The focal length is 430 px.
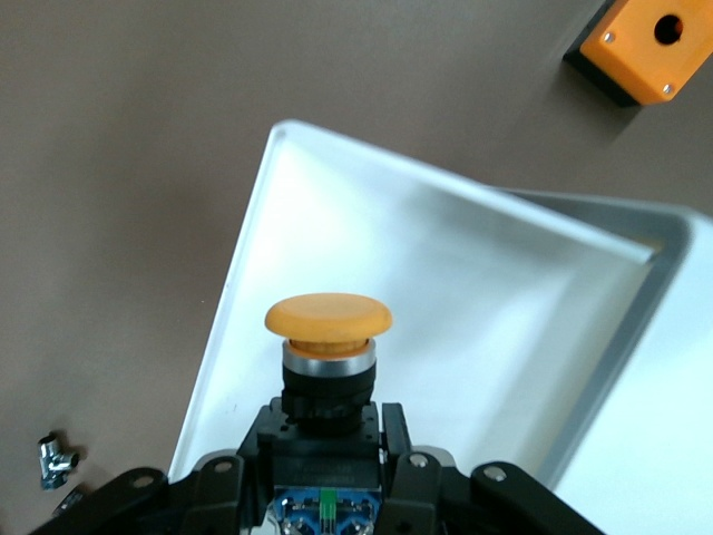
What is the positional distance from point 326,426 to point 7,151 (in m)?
0.460

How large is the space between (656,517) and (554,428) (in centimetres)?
6.6

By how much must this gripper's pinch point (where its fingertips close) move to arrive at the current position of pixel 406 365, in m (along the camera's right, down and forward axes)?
(0.035, -0.010, 0.061)

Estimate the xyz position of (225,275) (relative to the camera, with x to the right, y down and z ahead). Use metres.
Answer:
(-0.136, 0.007, 0.440)

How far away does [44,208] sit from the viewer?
42.4 centimetres

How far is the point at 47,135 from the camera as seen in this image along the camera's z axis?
40.5 centimetres

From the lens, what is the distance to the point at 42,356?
0.468 meters

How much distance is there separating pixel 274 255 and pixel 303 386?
0.095 meters

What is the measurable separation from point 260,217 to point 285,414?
9.8cm

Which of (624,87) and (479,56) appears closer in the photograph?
(624,87)

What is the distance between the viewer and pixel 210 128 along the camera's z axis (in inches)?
15.90

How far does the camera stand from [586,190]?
413mm

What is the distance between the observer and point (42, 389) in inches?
18.85

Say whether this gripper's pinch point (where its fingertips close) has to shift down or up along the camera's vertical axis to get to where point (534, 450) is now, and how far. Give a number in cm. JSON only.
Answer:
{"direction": "down", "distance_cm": 3.5}

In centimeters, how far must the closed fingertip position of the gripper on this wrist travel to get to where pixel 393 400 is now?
7.4

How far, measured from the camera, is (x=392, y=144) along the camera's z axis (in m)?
0.406

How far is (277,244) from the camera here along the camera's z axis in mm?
209

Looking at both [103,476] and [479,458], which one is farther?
[103,476]

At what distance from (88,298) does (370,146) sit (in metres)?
0.331

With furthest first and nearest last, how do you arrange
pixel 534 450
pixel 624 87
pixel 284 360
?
pixel 624 87
pixel 534 450
pixel 284 360

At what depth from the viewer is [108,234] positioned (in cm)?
43.0

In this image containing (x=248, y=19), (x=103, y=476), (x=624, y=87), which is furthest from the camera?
(x=103, y=476)

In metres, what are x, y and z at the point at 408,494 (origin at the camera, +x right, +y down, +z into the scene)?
(0.011, 0.052, 0.098)

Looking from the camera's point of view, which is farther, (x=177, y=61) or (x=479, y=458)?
(x=177, y=61)

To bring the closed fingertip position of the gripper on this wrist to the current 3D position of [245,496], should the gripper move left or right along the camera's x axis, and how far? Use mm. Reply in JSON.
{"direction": "left", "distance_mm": 18}

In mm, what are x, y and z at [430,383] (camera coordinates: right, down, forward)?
(38, 60, 226)

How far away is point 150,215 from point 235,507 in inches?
15.41
